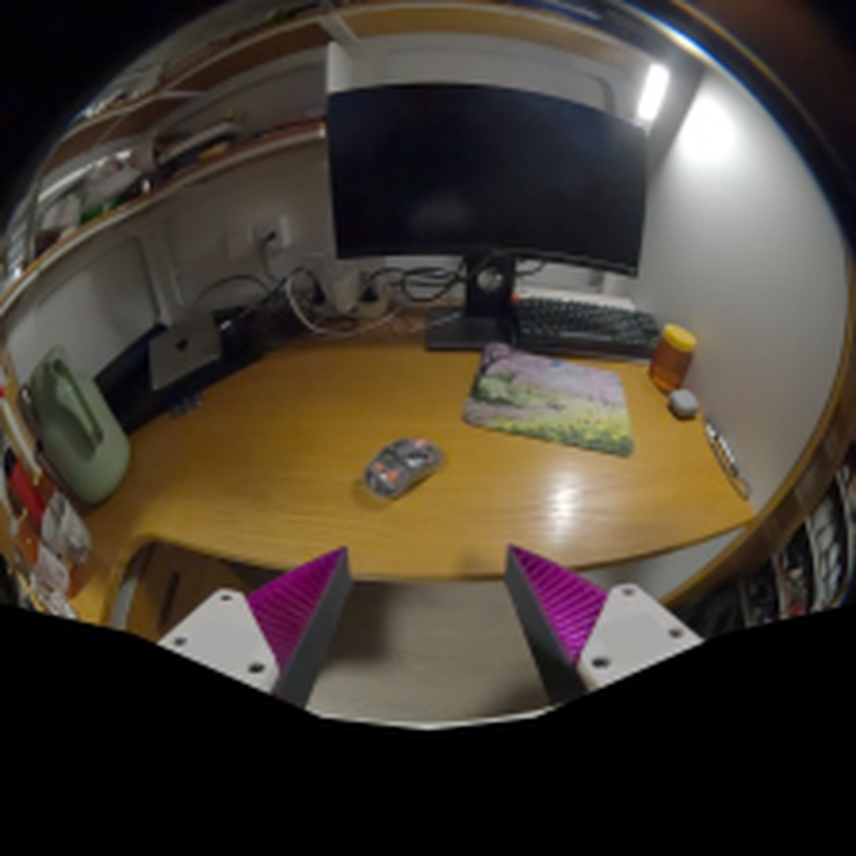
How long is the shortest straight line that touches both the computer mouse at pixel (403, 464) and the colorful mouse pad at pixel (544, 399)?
0.085 m
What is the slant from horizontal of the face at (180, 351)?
6 degrees
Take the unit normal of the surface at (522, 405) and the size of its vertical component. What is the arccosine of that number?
1 degree
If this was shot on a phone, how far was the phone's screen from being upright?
45 degrees
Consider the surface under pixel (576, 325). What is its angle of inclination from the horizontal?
15 degrees
